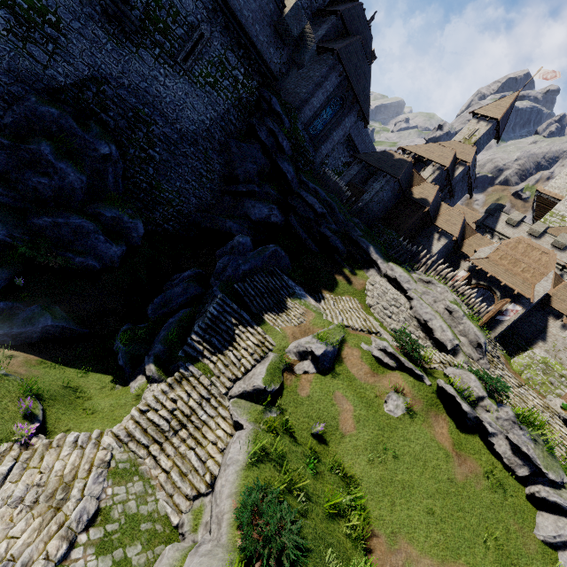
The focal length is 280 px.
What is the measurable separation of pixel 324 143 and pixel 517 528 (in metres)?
26.5

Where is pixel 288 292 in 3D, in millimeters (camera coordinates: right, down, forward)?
(328, 627, 19094)

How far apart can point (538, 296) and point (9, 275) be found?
119 ft

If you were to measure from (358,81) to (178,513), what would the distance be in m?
29.5

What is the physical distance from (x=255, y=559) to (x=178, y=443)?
492cm

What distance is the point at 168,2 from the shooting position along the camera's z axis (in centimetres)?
1506

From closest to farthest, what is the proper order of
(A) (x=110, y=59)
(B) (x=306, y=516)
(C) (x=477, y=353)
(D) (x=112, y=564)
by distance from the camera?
1. (D) (x=112, y=564)
2. (B) (x=306, y=516)
3. (A) (x=110, y=59)
4. (C) (x=477, y=353)

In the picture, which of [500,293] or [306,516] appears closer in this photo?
[306,516]

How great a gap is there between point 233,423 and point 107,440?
170 inches

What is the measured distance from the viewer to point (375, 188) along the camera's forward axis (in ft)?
96.4

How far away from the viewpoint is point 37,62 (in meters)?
14.1

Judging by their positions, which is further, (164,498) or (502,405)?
(502,405)

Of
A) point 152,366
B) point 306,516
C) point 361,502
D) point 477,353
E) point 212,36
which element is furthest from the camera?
point 477,353

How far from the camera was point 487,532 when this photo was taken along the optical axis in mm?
10484

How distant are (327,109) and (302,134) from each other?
3.24 metres

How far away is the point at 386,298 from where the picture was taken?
22453mm

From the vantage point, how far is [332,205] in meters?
23.7

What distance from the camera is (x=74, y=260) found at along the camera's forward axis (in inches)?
594

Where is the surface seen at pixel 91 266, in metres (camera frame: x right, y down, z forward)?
(-10.62, -0.96, 15.70)

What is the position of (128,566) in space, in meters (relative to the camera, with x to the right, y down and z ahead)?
(-3.91, 7.16, 7.17)

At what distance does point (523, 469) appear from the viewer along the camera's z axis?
11.8 m

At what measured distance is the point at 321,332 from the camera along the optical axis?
15.9 metres

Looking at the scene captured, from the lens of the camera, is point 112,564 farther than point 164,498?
No
